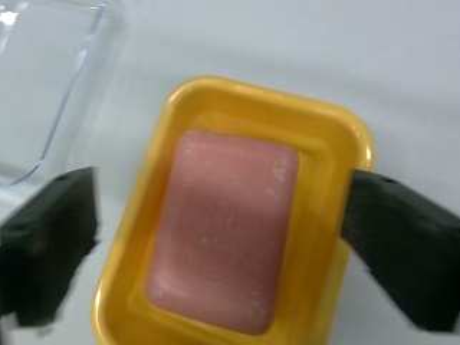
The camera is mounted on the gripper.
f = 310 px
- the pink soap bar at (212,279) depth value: 4.7 inches
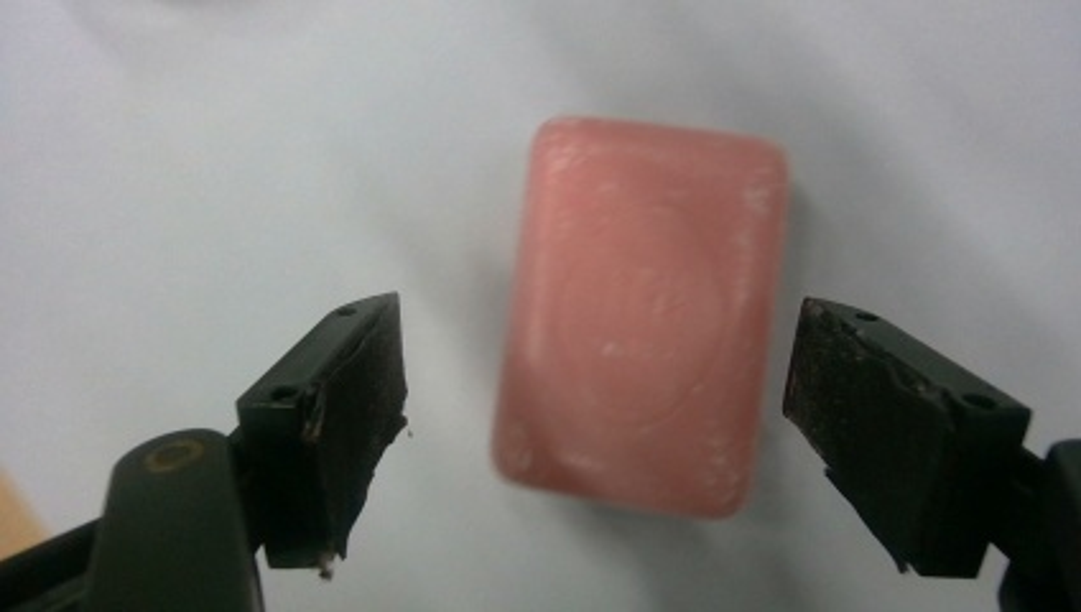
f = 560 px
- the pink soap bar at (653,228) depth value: 4.2 inches
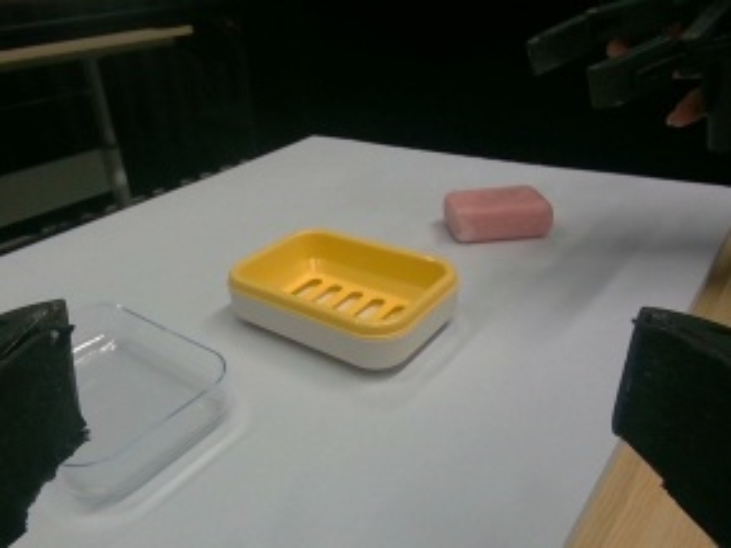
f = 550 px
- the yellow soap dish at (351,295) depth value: 14.3 inches
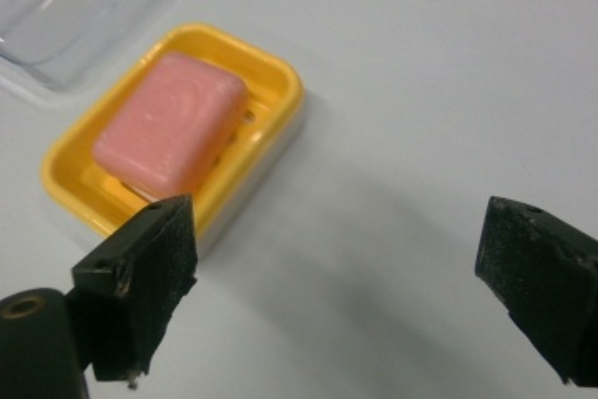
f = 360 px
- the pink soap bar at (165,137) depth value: 7.0 inches
